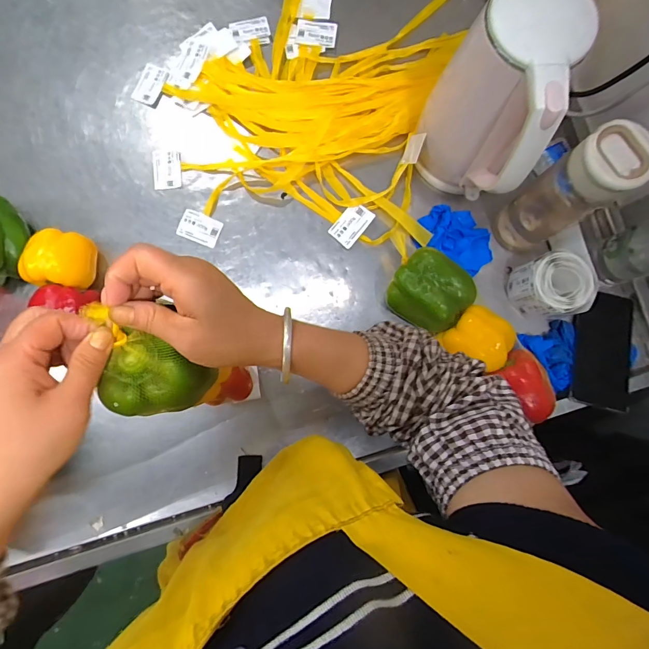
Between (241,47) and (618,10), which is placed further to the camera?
(241,47)

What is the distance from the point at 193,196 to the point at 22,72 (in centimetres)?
32.8

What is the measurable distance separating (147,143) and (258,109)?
174mm

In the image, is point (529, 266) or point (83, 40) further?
point (83, 40)

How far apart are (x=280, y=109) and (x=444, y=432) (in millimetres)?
501

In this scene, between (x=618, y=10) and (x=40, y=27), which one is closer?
(x=618, y=10)

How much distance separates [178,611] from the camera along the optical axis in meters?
0.226

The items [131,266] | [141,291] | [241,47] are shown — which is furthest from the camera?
[241,47]

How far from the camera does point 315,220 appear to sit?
0.566 meters

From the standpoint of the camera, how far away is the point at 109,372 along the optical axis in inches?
11.26

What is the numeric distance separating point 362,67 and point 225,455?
615 millimetres

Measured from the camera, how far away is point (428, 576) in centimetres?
20.0

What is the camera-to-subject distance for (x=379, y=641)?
0.181 m

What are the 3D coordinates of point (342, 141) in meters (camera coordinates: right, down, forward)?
(0.027, -0.266, 0.553)

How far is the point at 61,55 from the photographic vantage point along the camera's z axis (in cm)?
58.4

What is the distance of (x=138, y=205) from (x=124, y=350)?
0.362 meters

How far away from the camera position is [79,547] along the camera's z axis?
511mm

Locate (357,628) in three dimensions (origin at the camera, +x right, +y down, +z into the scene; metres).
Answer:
(0.017, 0.150, 0.188)

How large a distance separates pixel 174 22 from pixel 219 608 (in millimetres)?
769

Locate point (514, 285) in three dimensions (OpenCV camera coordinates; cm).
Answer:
(27.3, -5.6, 54.5)

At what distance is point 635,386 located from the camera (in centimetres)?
54.0

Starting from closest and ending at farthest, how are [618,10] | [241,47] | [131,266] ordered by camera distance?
[131,266] → [618,10] → [241,47]

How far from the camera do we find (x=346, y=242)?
0.553 m
